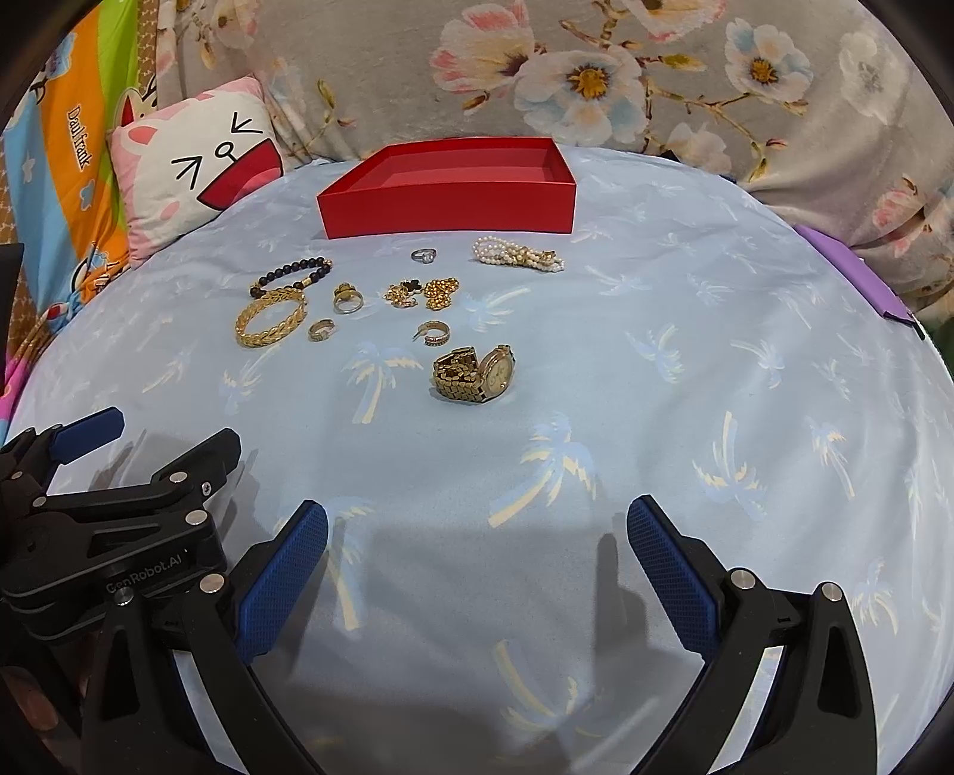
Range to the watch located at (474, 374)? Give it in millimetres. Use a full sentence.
The estimated depth of the watch located at (474, 374) from the camera is 169 millimeters.
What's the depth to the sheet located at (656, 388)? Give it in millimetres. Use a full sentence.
Looking through the camera, the sheet located at (656, 388) is about 174 millimeters away.
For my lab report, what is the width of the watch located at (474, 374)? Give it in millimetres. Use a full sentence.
For the watch located at (474, 374), the width is 38 millimeters.
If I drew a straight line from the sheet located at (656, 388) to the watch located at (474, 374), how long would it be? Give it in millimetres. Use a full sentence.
distance from the sheet located at (656, 388) to the watch located at (474, 374) is roughly 93 millimeters
